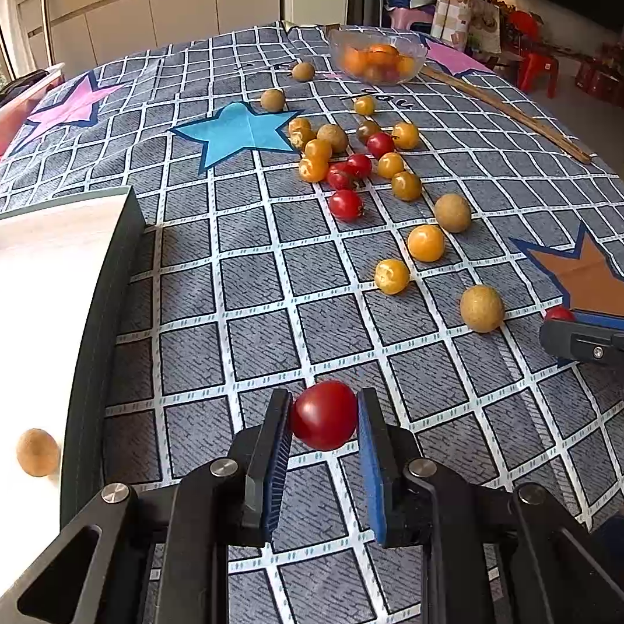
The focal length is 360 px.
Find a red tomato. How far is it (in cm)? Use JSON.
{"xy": [325, 409], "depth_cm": 11.0}
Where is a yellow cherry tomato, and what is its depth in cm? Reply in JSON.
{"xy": [390, 277], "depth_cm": 19.7}
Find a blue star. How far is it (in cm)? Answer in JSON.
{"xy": [234, 130], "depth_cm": 30.7}
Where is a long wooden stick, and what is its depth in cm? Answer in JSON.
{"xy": [461, 85], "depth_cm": 39.4}
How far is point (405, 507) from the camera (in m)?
0.072
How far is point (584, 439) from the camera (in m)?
0.155
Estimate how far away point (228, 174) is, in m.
0.267
